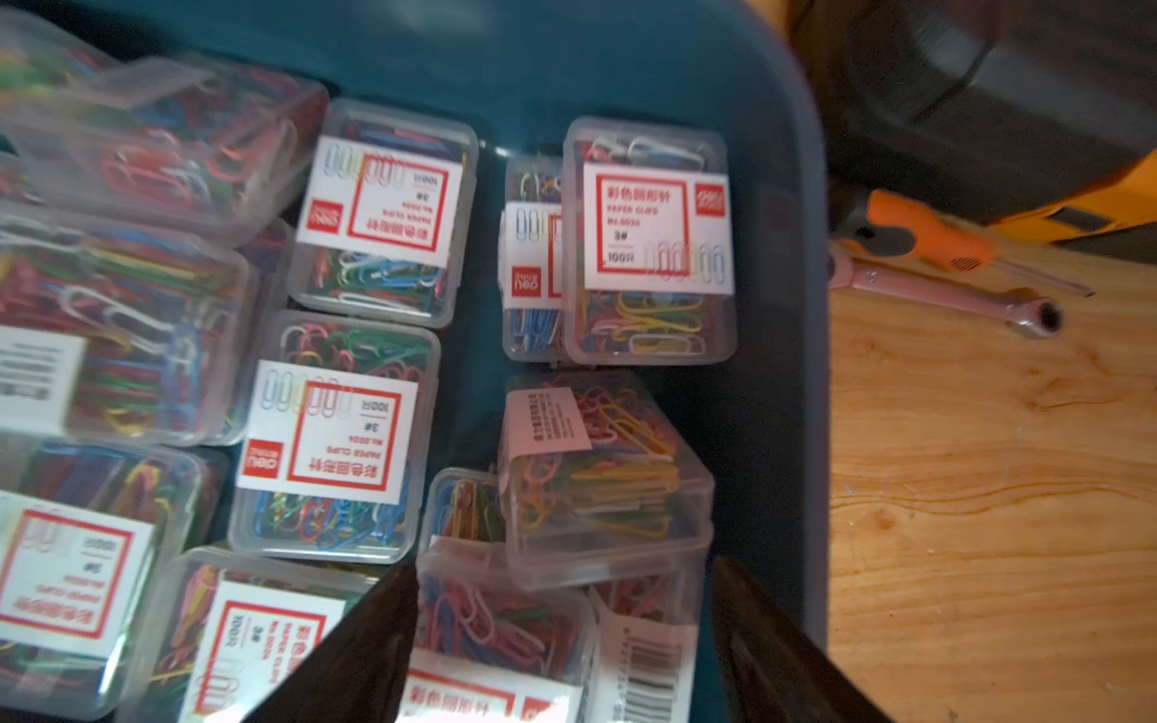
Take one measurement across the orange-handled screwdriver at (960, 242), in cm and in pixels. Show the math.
Physical size ≈ 2.5 cm
Edge pixels: (954, 272), (966, 221)
Size in pixels = √((966 − 954)² + (272 − 221)²) = 52 px
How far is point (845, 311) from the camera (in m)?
0.188
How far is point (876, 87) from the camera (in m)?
0.147
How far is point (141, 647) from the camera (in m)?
0.117
